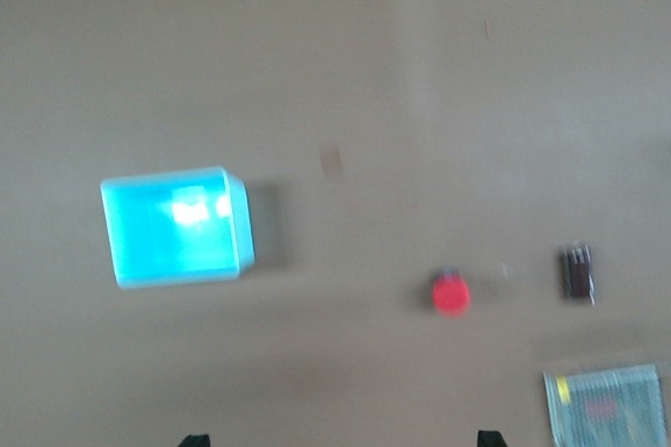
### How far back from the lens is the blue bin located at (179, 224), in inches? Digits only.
22.1

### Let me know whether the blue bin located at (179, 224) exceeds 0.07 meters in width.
Yes

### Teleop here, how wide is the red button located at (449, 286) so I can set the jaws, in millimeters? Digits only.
39

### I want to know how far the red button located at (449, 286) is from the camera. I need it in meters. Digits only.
0.477

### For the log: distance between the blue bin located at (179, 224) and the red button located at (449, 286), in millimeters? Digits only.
344

